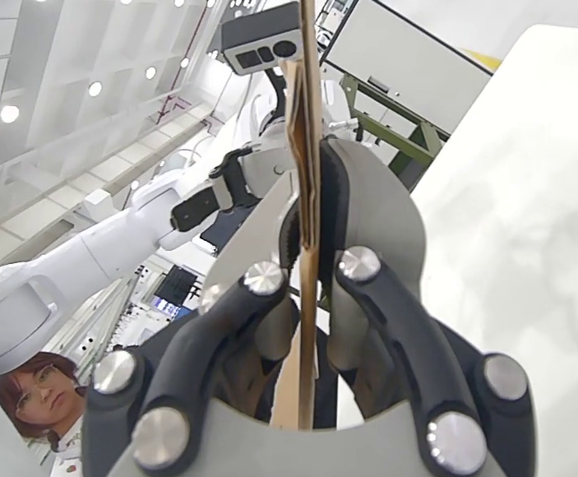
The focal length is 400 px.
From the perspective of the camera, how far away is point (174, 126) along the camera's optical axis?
23.976 ft

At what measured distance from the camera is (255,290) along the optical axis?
0.300 ft

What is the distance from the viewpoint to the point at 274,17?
266 mm

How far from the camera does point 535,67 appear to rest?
44.4 centimetres

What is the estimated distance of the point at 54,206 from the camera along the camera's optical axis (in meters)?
6.02

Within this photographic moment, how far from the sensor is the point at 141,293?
19.957 feet

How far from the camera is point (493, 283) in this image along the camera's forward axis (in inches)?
15.16

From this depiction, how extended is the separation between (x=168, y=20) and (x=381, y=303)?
769.8cm

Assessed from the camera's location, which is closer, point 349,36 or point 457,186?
point 457,186

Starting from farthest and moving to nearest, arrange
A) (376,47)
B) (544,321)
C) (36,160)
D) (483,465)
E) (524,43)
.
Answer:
1. (36,160)
2. (376,47)
3. (524,43)
4. (544,321)
5. (483,465)

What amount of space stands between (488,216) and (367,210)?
394 mm

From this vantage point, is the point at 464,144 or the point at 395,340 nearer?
the point at 395,340

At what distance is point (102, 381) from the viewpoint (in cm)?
8.0

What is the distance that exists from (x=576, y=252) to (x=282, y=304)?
0.31m

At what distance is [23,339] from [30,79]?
18.540ft

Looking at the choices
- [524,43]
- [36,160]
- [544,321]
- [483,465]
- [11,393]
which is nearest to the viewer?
[483,465]

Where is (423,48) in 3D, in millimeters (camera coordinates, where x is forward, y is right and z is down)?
(1518, 565, -810)

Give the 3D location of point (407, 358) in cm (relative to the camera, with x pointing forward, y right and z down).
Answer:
(7.3, 2.1, 2.2)

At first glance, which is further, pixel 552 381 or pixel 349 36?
pixel 349 36

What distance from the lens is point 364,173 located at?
0.10 meters

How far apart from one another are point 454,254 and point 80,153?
7.12 meters

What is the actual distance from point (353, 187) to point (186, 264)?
6.24m

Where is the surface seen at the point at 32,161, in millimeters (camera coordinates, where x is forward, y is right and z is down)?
(5657, -3689, -1096)
